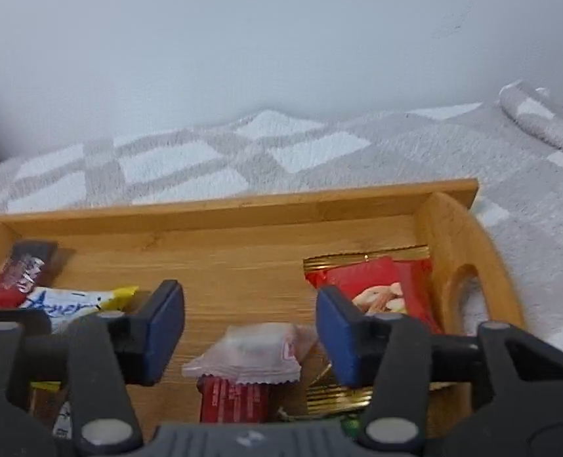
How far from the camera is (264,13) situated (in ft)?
1.608

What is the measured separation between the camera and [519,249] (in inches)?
10.53

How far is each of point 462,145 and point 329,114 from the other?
0.638 feet

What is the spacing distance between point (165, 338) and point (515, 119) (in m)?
0.411

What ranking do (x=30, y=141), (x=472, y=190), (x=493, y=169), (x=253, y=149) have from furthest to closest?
(x=30, y=141) > (x=253, y=149) > (x=493, y=169) > (x=472, y=190)

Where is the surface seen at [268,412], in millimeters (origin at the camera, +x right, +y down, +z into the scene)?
(-4, 74, 188)

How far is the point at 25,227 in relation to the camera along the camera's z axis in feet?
1.147

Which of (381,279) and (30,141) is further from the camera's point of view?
(30,141)

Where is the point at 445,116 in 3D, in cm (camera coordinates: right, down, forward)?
(16.6, -10.9, 46.2)

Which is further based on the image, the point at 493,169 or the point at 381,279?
the point at 493,169

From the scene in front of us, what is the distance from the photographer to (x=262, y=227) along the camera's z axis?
1.023 feet

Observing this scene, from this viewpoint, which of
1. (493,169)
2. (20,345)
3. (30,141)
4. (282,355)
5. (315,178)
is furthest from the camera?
(30,141)

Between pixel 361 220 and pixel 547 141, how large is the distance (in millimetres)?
203

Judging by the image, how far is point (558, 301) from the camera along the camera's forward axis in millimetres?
227

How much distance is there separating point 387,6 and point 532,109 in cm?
18.6

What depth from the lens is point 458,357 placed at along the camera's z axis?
8.8 cm

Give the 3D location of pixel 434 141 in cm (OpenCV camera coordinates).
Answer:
(13.4, -7.3, 40.9)

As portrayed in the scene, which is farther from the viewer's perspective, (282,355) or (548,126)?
(548,126)

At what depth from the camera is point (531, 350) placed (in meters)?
0.081

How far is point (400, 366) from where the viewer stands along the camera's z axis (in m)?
0.079

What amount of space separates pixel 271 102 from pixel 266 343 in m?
0.406

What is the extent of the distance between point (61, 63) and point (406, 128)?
1.415 ft

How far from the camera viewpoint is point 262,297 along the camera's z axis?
0.262 metres
